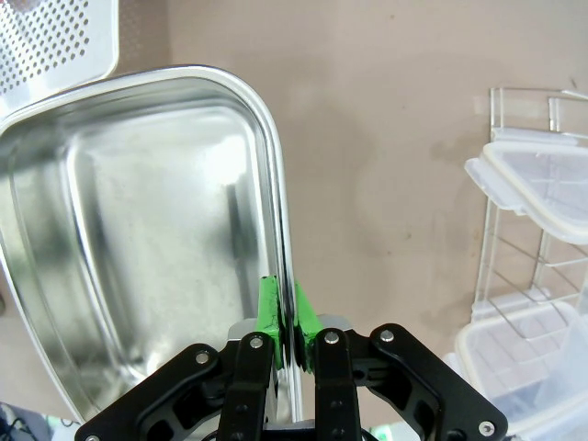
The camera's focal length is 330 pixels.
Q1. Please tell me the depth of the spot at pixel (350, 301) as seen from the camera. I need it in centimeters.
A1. 33.1 centimeters, roughly.

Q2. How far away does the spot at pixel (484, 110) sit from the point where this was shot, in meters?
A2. 0.278 meters.

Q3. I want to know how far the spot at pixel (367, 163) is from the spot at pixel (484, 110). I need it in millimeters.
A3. Close to 134 millimeters.

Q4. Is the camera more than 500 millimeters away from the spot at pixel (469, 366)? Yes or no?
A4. no

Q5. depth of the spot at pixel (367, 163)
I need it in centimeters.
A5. I'd say 29.2 centimeters.

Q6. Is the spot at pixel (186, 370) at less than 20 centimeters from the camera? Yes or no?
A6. yes

